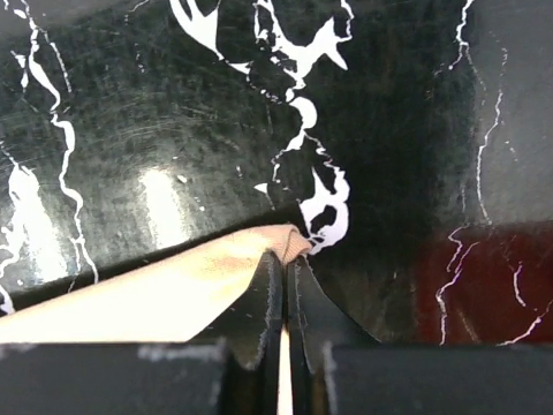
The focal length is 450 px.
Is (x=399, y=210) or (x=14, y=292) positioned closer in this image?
(x=399, y=210)

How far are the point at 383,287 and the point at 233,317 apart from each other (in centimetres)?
8.0

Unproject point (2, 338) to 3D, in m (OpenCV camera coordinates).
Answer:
(-0.110, 0.052, 0.183)

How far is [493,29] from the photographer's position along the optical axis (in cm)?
12.6

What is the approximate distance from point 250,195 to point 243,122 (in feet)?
0.080

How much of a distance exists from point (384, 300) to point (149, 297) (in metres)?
0.085

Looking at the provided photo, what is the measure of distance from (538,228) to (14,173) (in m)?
0.179

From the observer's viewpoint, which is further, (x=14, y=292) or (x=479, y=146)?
(x=14, y=292)

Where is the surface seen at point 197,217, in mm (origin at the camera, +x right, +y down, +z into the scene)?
(-27, 3, 157)

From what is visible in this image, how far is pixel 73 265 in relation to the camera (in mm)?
170

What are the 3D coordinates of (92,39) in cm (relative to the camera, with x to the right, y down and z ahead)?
(-5.7, -5.2, 14.1)

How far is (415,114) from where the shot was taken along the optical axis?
13.7 centimetres

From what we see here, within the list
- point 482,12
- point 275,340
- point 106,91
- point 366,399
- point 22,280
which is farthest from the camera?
point 22,280

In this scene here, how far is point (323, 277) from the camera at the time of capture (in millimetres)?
159

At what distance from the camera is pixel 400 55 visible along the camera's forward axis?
13.2 cm

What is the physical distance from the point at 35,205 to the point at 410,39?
138 millimetres

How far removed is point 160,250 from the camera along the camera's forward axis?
163mm

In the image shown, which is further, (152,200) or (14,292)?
(14,292)

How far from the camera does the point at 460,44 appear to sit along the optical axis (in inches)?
5.06

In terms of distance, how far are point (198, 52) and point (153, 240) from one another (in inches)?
2.62

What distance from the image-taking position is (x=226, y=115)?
0.472ft

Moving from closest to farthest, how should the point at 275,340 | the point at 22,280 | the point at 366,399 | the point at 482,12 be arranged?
the point at 366,399 → the point at 275,340 → the point at 482,12 → the point at 22,280

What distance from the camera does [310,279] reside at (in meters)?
0.119
